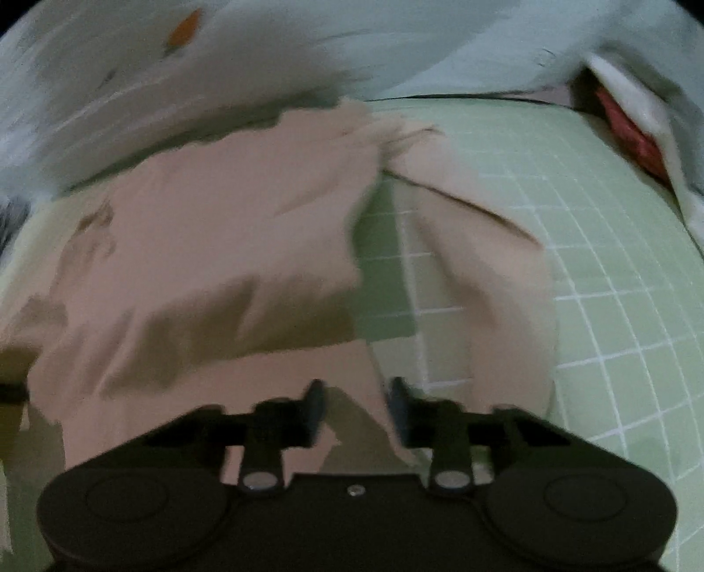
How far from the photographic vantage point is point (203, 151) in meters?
0.377

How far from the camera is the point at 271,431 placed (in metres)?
0.076

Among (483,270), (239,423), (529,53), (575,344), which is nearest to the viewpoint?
(239,423)

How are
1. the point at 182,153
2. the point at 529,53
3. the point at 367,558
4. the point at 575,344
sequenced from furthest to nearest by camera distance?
the point at 182,153 → the point at 529,53 → the point at 575,344 → the point at 367,558

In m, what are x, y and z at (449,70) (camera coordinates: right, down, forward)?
(0.116, -0.306, 0.335)

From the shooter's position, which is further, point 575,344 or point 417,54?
point 417,54

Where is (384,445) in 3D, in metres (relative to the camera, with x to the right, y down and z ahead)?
(0.011, 0.066, 0.145)

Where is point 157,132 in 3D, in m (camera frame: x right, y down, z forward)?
(-0.280, -0.240, 0.343)

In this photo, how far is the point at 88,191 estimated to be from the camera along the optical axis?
15.59 inches

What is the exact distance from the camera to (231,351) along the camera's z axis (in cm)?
19.1

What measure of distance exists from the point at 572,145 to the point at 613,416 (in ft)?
1.154

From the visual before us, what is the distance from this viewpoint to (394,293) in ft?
0.699

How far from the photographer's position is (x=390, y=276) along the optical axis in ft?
0.729

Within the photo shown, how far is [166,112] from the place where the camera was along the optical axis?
1.034 ft

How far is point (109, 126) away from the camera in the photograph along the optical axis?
0.304 m

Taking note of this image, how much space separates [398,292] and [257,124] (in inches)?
13.51

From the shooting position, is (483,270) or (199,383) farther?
(483,270)

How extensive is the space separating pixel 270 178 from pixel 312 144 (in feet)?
0.252

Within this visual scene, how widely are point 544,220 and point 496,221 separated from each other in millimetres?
48

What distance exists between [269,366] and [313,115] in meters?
0.357

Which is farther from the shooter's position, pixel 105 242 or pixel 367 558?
pixel 105 242

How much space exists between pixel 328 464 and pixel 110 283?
0.261m

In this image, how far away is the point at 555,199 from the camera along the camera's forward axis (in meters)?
0.261
